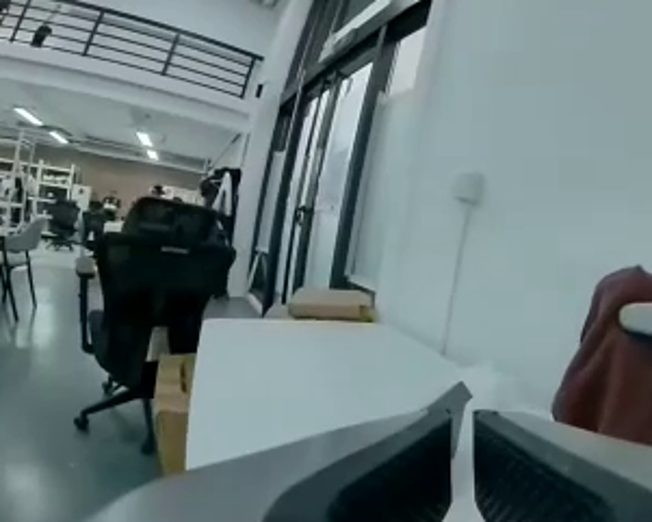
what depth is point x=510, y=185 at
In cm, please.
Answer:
74.8 cm
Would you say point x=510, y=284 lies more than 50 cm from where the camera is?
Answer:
yes
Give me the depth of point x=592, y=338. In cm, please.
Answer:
20.5 cm
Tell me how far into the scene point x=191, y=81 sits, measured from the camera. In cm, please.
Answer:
476.8 cm
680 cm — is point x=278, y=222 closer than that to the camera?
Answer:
yes
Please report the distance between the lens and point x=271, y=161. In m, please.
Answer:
4.542 m
